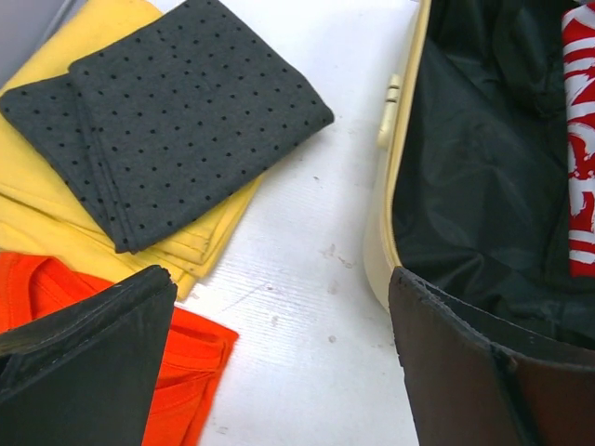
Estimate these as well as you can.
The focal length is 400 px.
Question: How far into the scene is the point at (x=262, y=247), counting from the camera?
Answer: The camera is 40.5 cm from the point at (x=262, y=247).

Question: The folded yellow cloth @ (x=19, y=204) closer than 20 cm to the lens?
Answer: nope

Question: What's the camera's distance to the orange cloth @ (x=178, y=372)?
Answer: It's about 33.0 cm away.

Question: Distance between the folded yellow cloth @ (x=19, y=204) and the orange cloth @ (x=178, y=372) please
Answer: 21.1 cm

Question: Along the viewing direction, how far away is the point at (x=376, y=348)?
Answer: 39.0 cm or so.

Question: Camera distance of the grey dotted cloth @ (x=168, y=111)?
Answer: 37.6 cm, roughly.

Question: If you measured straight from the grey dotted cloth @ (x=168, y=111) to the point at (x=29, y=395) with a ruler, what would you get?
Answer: About 34.3 cm, straight-line.

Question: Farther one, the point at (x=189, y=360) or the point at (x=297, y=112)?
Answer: Looks like the point at (x=297, y=112).

